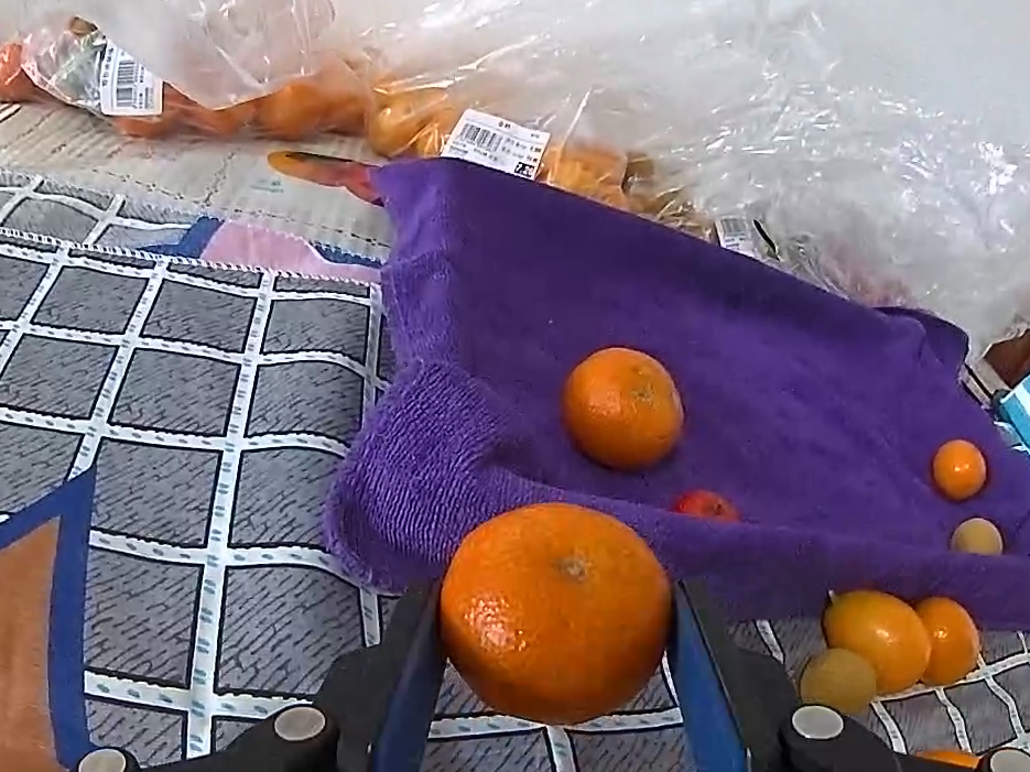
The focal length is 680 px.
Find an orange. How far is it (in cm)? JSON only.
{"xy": [552, 599], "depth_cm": 9.8}
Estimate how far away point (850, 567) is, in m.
0.203
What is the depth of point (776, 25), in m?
0.417
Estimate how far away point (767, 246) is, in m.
0.396
